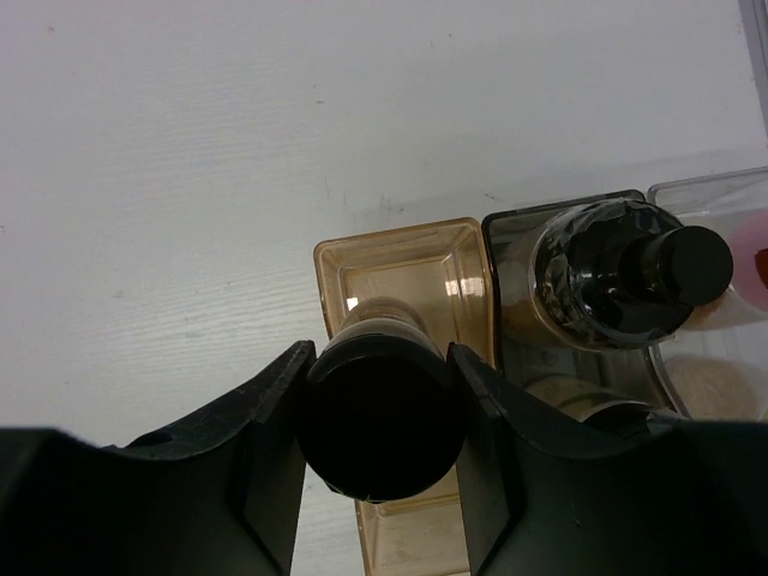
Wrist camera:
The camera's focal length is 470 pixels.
Can the hand, opened 7 cm, get around the bottle located at (612, 275)?
[1] No [2] Yes

2

Okay, and how long is the bottle located at (612, 275)?
[1] 9.1 cm [2] 6.4 cm

1

What's the camera depth reading for the bottle located at (612, 275)?
[1] 16.7 cm [2] 7.2 cm [3] 11.0 cm [4] 4.7 cm

1

